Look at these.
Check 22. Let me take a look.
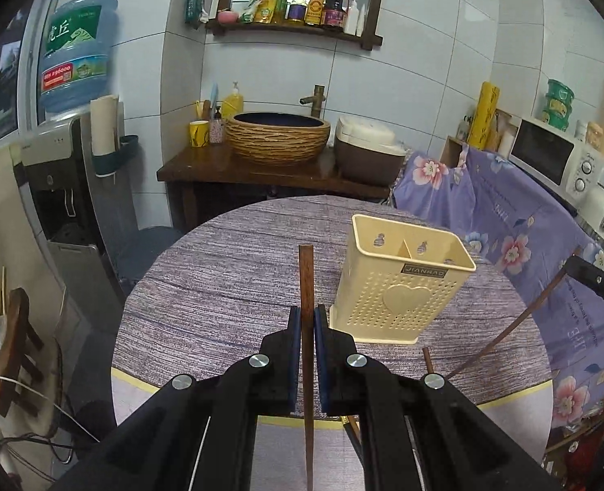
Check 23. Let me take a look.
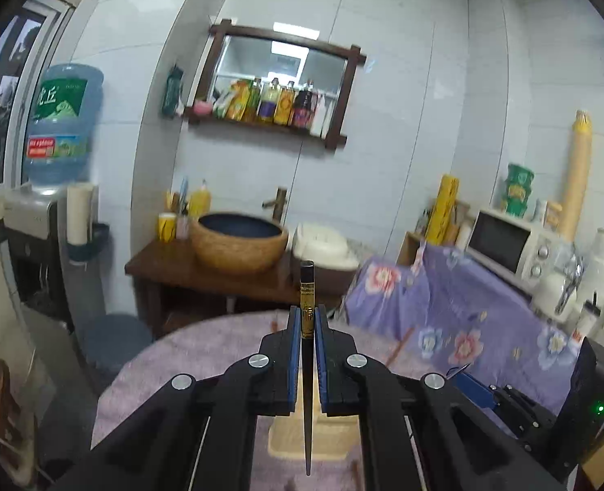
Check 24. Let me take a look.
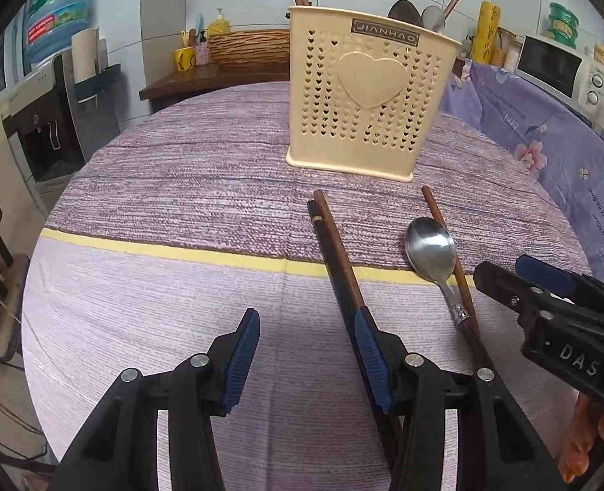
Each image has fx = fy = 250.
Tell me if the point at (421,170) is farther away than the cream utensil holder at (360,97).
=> yes
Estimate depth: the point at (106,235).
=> Roughly 16.8 cm.
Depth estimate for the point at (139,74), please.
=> About 57.2 cm from the camera.
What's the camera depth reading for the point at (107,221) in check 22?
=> 66.1 cm, roughly.
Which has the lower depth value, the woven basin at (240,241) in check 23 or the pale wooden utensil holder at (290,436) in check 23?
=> It's the pale wooden utensil holder.
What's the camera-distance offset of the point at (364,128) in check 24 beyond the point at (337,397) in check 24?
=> The point at (364,128) in check 24 is farther by 9.2 cm.
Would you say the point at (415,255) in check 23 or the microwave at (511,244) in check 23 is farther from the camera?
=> The point at (415,255) in check 23, by depth.
